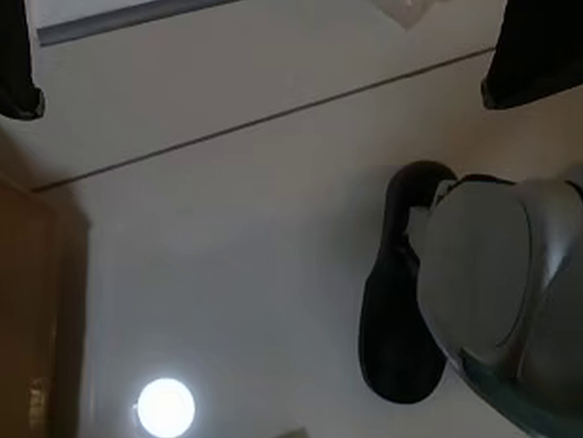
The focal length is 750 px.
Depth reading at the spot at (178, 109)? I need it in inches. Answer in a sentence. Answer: Its depth is about 24.6 inches.
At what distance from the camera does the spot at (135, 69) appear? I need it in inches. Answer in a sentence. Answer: It's roughly 24.6 inches from the lens.
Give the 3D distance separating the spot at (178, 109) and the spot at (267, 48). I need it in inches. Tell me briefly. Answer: Around 3.6 inches, point to point.
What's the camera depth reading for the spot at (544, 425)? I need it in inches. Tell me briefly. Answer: Around 11.6 inches.
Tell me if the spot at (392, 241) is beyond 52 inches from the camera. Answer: No
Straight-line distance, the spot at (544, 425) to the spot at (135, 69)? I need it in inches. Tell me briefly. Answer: Approximately 17.7 inches.
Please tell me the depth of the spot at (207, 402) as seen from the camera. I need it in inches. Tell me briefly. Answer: 24.2 inches, roughly.
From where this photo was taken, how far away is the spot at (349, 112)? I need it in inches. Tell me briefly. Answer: 24.9 inches from the camera.
